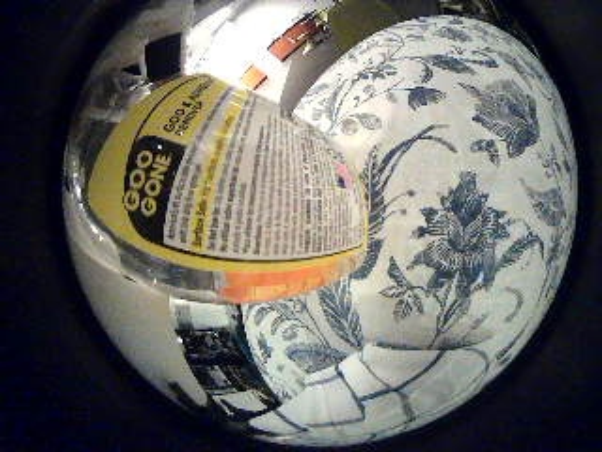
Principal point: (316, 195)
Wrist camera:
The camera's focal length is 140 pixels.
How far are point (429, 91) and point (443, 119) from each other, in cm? Estimated: 3.9cm.
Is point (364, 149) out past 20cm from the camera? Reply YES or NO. NO
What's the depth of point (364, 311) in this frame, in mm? About 84mm.
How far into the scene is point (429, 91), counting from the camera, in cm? It's roughly 9.8cm from the lens.
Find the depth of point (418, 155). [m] Somewhere near 0.097m.
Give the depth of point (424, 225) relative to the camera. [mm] Maybe 82mm.
